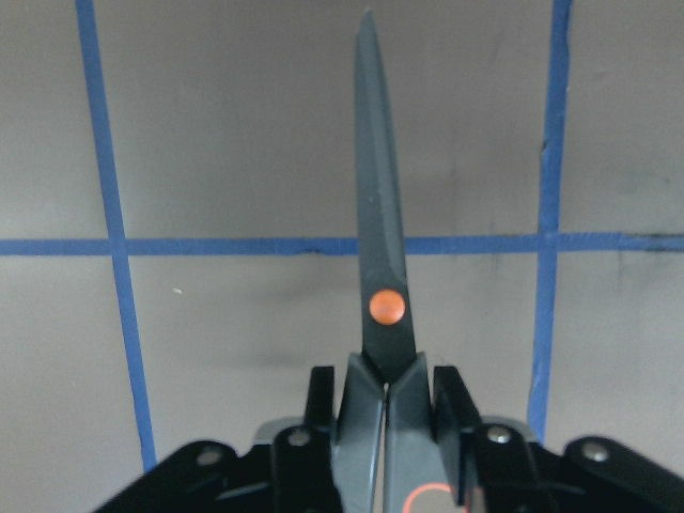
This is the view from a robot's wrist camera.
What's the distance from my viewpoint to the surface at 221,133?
Approximately 269mm
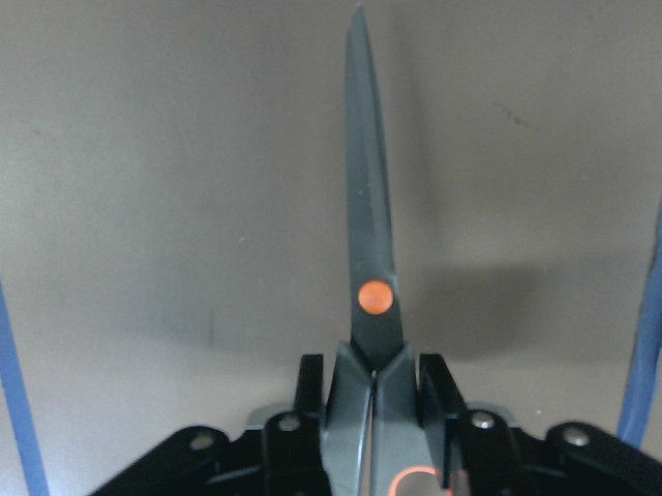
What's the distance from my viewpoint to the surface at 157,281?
Approximately 176mm
